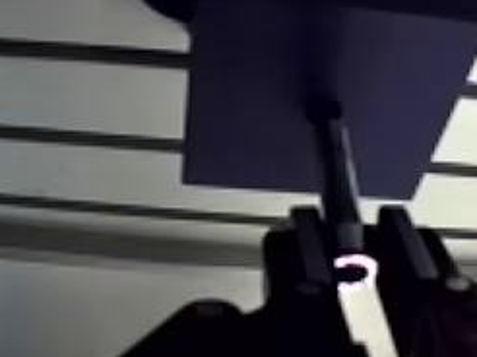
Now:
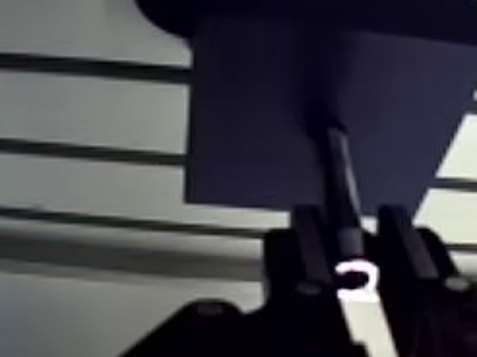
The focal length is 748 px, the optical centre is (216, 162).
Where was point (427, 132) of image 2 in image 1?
[422, 116]
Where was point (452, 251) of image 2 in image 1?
[449, 241]
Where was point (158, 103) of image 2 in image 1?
[155, 88]
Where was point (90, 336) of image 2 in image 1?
[91, 325]
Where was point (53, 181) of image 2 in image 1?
[53, 168]
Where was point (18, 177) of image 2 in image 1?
[18, 164]
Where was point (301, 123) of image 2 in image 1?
[299, 104]
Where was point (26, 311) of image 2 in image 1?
[27, 299]
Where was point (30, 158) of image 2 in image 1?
[30, 145]
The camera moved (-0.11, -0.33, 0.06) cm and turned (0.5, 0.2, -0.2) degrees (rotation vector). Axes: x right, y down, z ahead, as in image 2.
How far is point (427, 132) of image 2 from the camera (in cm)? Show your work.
Match in image 1: (422, 116)
Lens distortion: too large to triangulate
Estimated depth ~ 19.7 cm
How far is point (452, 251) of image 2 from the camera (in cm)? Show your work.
Match in image 1: (449, 241)
Lens distortion: too large to triangulate
Estimated depth ~ 37.4 cm
